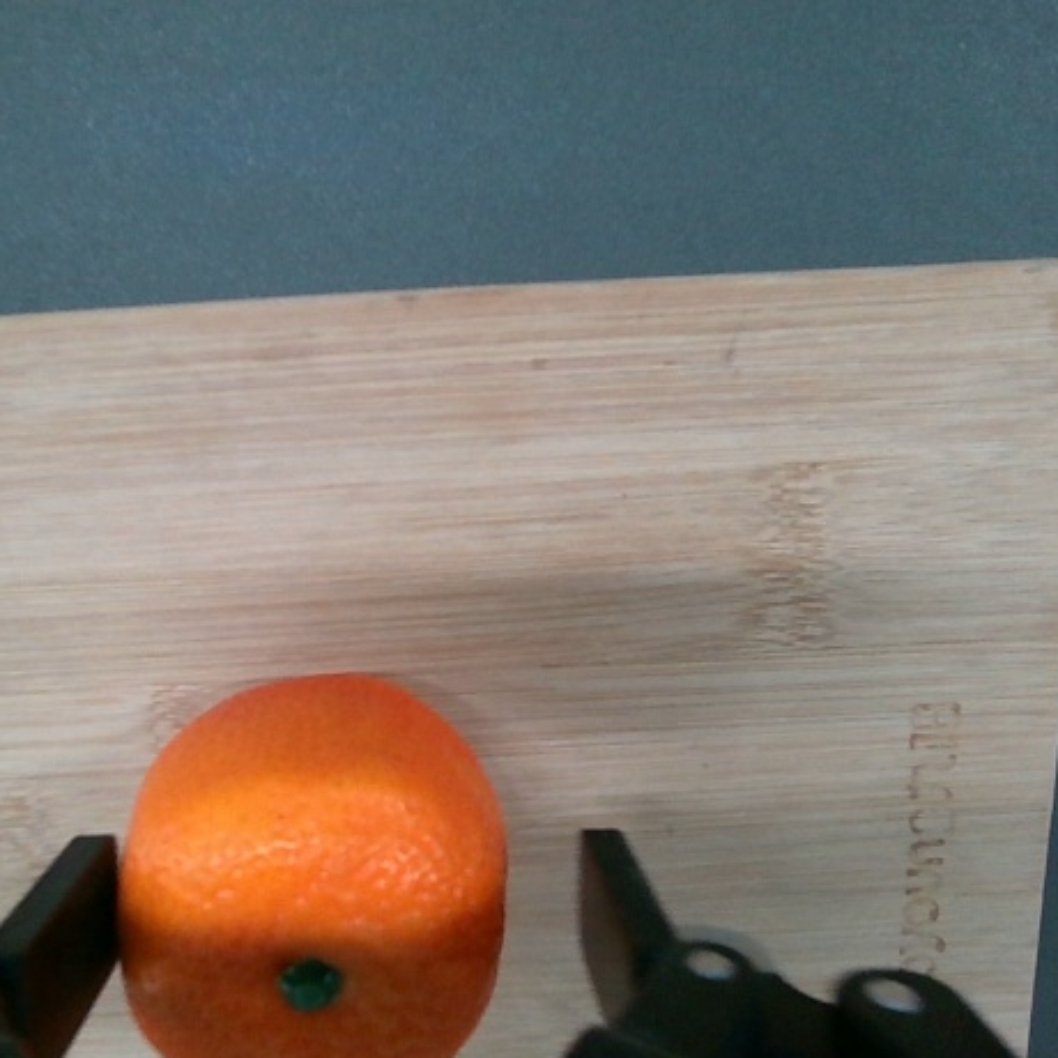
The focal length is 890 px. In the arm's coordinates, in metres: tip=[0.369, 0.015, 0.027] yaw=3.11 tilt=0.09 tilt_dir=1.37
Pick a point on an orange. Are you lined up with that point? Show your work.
Orange: pixel (311, 884)
Where the gripper would land: (353, 898)
Error right in the image ≈ -0.003 m
Error up in the image ≈ 0.023 m
Image right, in the arm's axes = (cos(yaw), sin(yaw)) = (cos(3.11), sin(3.11)) = (-1.000, 0.032)
Image up, in the arm's axes = (-sin(yaw), cos(yaw)) = (-0.032, -1.000)
Move = error right · image right + error up · image up = -0.003 · (-1.000, 0.032) + 0.023 · (-0.032, -1.000) = (0.002, -0.023) m
Goal = tip + move = (0.369, 0.015) + (0.002, -0.023) = (0.371, -0.008) m
Distance to move = √(0.002² + (-0.023)²) = 0.023 m
Lined up (within 0.02 m)? 0.023 ≥ 0.02, so no
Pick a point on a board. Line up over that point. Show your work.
Board: pixel (635, 509)
Where the gripper would land: (353, 898)
Error right in the image ≈ 0.055 m
Error up in the image ≈ 0.070 m
Image right, in the arm's axes = (cos(yaw), sin(yaw)) = (cos(3.11), sin(3.11)) = (-1.000, 0.032)
Image up, in the arm's axes = (-sin(yaw), cos(yaw)) = (-0.032, -1.000)
Move = error right · image right + error up · image up = 0.055 · (-1.000, 0.032) + 0.070 · (-0.032, -1.000) = (-0.057, -0.068) m
Goal = tip + move = (0.369, 0.015) + (-0.057, -0.068) = (0.312, -0.053) m
Distance to move = √((-0.057)² + (-0.068)²) = 0.089 m
Lined up before the move (within 0.02 m)? 0.089 ≥ 0.02, so no
